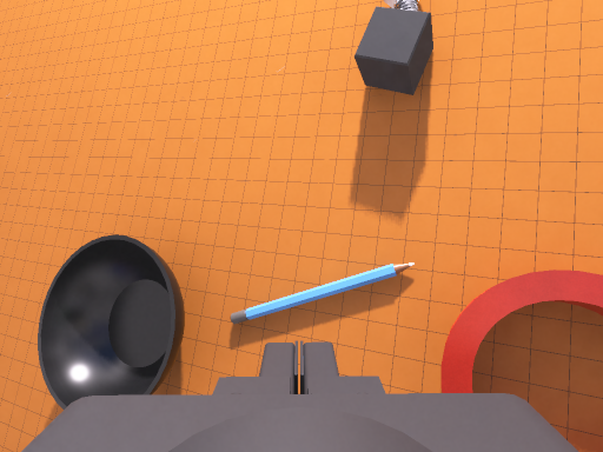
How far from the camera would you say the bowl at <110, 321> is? Roughly 277 mm.
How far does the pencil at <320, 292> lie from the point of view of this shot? Roughly 220 mm.
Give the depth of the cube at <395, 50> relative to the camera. Roughly 206 mm.
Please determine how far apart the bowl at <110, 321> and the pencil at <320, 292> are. Roughly 165 mm.
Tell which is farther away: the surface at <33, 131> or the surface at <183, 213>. The surface at <33, 131>.
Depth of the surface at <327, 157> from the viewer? Roughly 244 mm.
